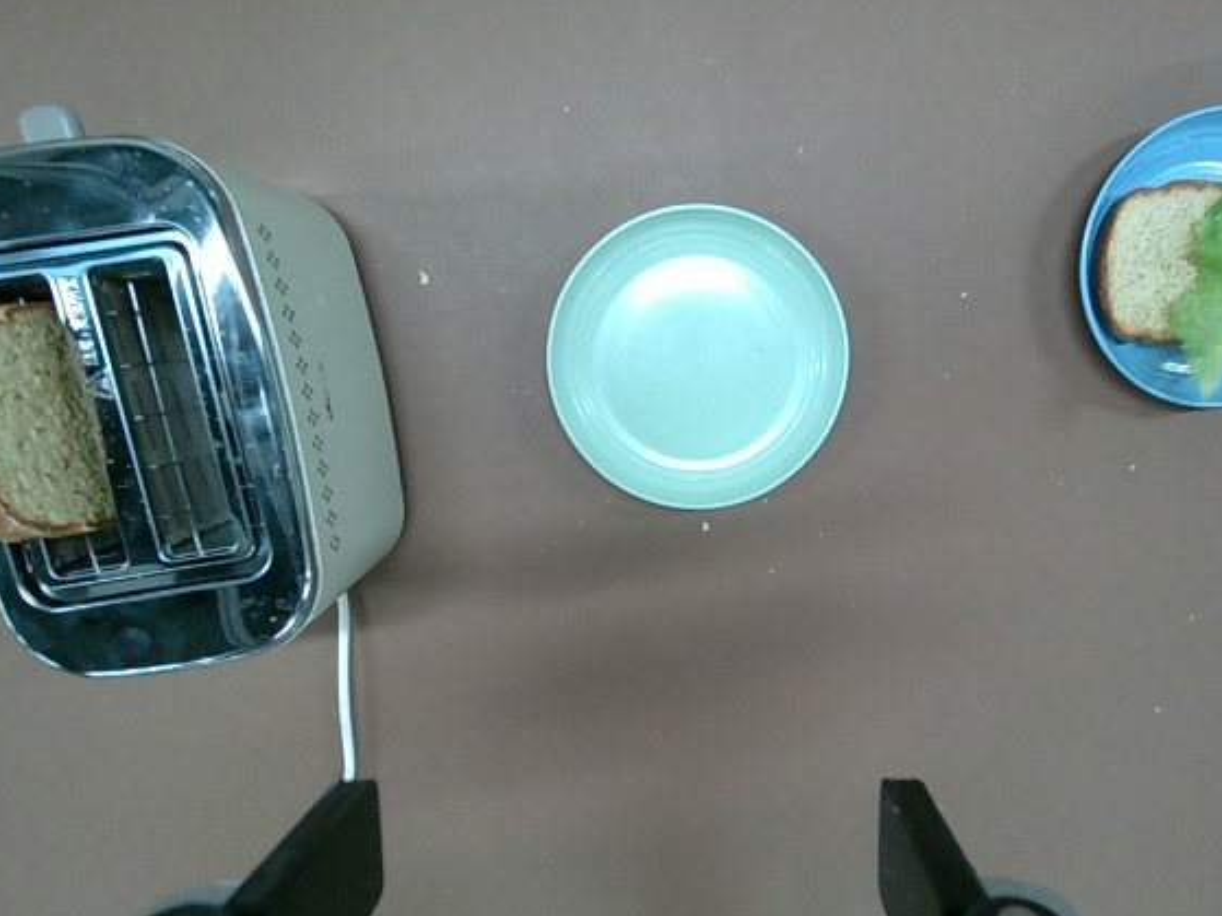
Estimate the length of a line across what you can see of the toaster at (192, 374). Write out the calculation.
True size ~ 24.0 cm
Opposite edges: (192, 154), (192, 665)
Apparent size = 665 - 154 = 511 px
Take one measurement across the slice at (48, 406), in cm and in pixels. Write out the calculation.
True size ~ 10.5 cm
Opposite edges: (48, 304), (48, 536)
Apparent size = 536 - 304 = 232 px
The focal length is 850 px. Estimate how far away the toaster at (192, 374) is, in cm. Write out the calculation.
Depth = focal length * true size / apparent size = 850 * 24.0 / 511 = 39.9 cm
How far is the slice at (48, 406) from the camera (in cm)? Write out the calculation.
Depth = focal length * true size / apparent size = 850 * 10.5 / 232 = 38.5 cm
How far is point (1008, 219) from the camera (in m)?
0.575
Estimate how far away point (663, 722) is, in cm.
62.2
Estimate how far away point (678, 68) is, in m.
0.546
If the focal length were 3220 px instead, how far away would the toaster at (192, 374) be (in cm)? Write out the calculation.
Depth = focal length * true size / apparent size = 3220 * 24.0 / 511 = 151.2 cm
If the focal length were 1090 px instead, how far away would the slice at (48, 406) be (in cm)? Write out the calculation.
Depth = focal length * true size / apparent size = 1090 * 10.5 / 232 = 49.3 cm
